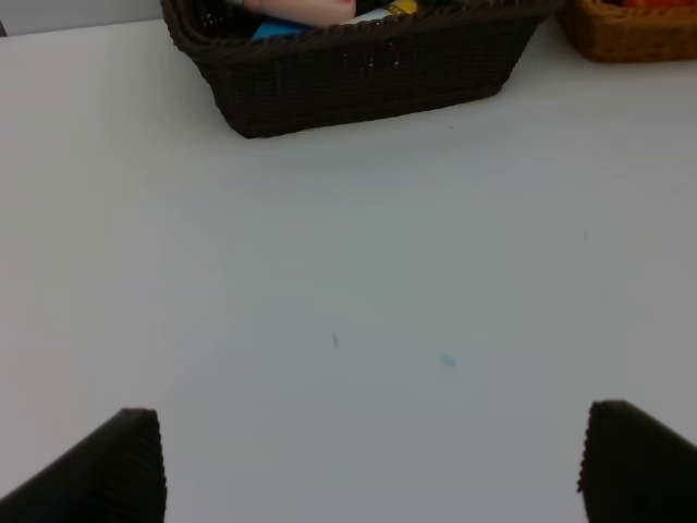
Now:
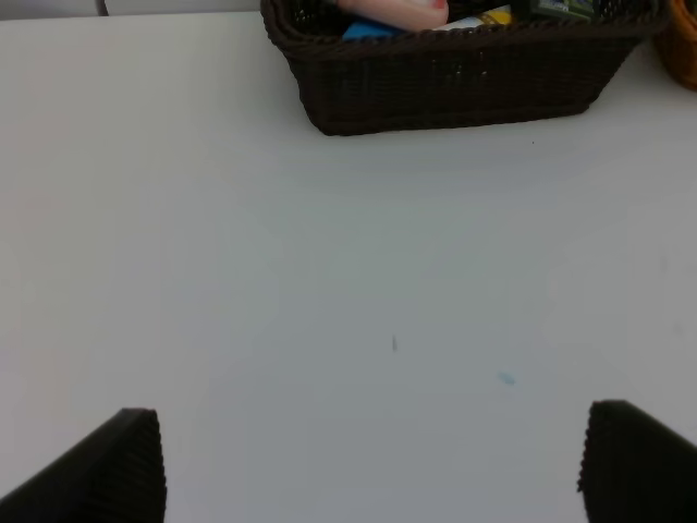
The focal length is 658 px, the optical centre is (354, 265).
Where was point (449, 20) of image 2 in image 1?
[357, 13]
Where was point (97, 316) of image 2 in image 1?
[25, 348]
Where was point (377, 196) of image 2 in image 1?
[304, 195]
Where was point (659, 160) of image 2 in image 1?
[573, 133]
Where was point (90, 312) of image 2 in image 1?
[17, 344]
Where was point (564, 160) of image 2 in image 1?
[484, 142]
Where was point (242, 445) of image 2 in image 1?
[189, 461]
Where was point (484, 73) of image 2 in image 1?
[396, 63]
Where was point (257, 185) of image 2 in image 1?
[181, 196]
